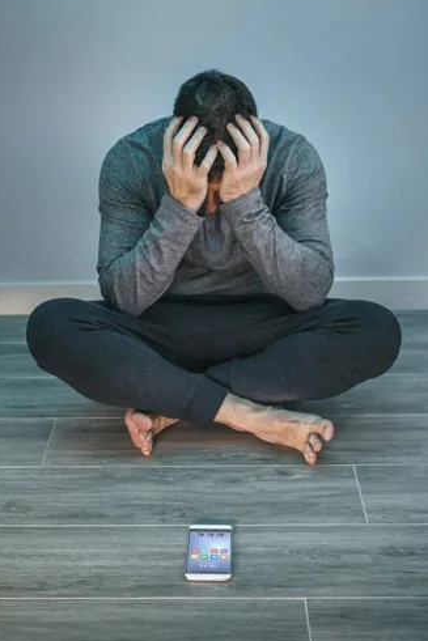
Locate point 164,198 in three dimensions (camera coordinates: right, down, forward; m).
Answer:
(-0.11, -0.26, 2.09)

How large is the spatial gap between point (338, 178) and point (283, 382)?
0.86m

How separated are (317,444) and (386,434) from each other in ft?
0.73

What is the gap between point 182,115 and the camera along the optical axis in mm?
2016

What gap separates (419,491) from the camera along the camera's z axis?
6.75 feet

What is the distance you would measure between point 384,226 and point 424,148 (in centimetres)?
26

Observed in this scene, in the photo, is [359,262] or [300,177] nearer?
[300,177]

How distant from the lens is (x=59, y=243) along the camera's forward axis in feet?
9.59

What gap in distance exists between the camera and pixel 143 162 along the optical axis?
224 centimetres

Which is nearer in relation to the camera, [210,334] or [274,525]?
[274,525]

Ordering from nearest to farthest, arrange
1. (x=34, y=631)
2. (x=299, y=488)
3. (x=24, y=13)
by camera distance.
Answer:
1. (x=34, y=631)
2. (x=299, y=488)
3. (x=24, y=13)

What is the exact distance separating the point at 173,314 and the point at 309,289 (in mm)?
336

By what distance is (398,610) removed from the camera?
5.62 feet

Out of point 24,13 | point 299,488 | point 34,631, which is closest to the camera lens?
point 34,631

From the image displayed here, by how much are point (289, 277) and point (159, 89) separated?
834 millimetres

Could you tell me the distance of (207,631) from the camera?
1680mm

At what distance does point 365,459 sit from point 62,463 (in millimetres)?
683

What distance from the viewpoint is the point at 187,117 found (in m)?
2.01

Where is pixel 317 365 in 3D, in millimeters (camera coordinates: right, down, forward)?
(234, 102, 2195)

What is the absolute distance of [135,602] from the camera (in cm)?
175

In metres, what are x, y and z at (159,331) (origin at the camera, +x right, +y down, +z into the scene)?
(-0.13, 0.03, 2.31)

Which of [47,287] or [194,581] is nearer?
[194,581]

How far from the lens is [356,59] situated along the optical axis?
8.79 ft
